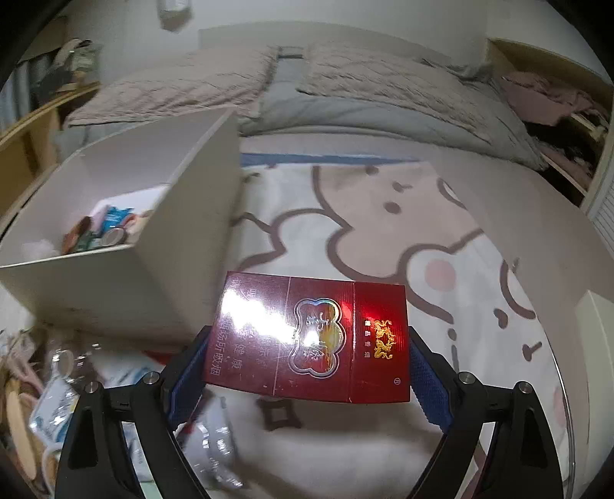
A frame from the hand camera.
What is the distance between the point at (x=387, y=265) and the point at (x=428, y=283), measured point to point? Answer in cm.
around 4.6 centimeters
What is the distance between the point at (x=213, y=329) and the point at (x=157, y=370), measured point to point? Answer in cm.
around 9.7 centimeters
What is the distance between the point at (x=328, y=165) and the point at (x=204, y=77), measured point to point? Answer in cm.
around 54.7 centimeters
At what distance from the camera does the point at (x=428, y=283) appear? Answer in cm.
around 21.3 centimeters
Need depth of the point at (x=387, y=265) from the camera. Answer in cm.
around 23.1 centimeters
